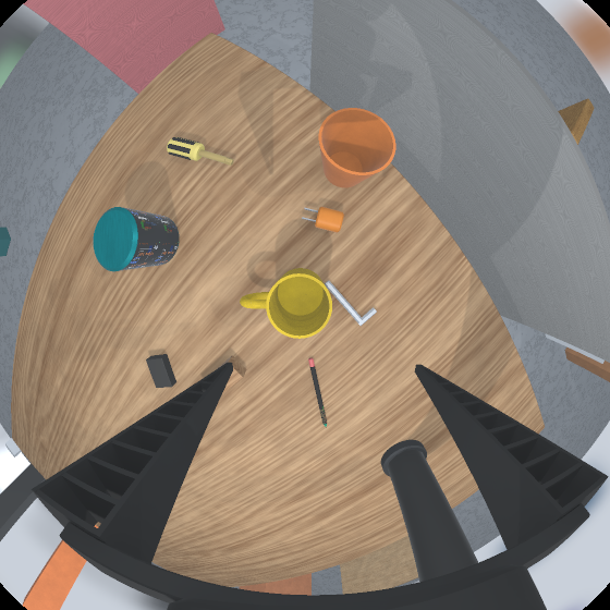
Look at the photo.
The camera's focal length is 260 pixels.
Prompt: In this picture, how far from the camera is the can at 134,240?
Response: About 8.9 in

Prompt: If I drew a straight line from the cup at 354,146 to the plug at 327,219, how long would it be?
Response: About 4.2 in

Prompt: Checking: how far is the block at 161,370 from my camera right now?
Response: About 13.9 in

Prompt: Which has more distance from the camera: the cup at 354,146 or the pen at 317,391?
Response: The pen

Prompt: So how far away from us is the plug at 327,219 in this picture?
Response: About 11.9 in

Prompt: How far back from the lens is the screwdriver at 193,150?
Response: About 11.0 in

Prompt: Find the distance between the mug at 294,303 and the camera.
Response: About 13.6 in

